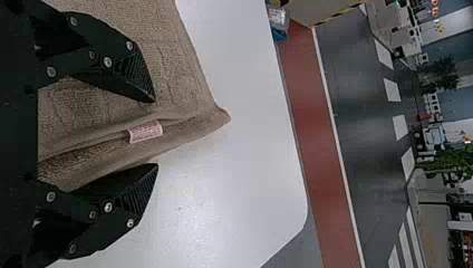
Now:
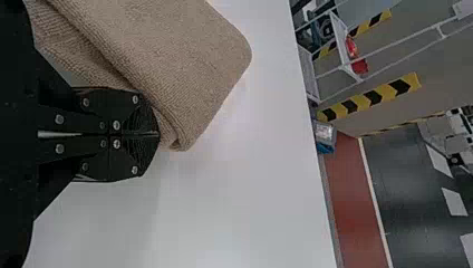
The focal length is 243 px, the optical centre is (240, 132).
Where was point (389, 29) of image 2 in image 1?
out of view
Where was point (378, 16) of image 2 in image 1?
out of view
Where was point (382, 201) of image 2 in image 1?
[332, 89]
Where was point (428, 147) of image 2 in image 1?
[376, 41]
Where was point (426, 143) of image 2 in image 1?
[374, 37]
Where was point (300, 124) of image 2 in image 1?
out of view
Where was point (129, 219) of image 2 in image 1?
out of view
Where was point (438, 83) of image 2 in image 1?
out of view
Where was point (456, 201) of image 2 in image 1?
[394, 89]
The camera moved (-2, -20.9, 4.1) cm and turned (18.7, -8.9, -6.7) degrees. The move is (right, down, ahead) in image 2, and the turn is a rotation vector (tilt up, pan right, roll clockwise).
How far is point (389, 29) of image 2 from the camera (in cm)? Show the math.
Match in image 1: out of view, so can't triangulate
Depth by eye: about 187.7 cm
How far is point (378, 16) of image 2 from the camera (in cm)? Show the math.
Match in image 1: out of view, so can't triangulate
Depth by eye: about 196.2 cm
